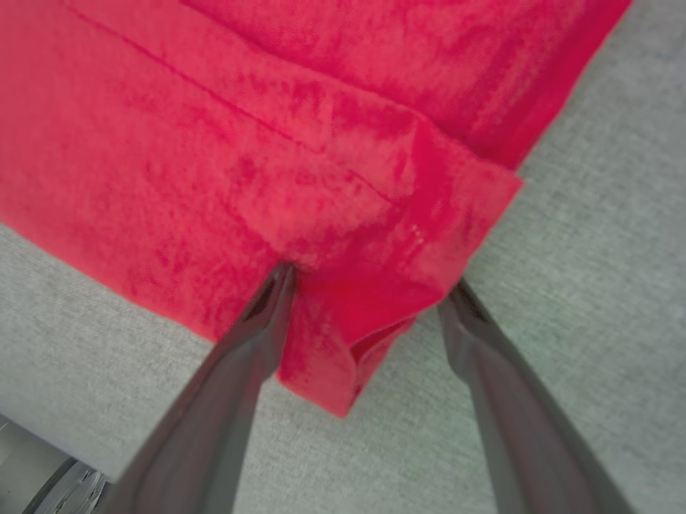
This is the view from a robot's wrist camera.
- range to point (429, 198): 8.3 cm
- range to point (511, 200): 7.9 cm
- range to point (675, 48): 6.9 cm
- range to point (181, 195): 9.8 cm
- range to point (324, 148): 8.6 cm
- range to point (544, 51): 7.0 cm
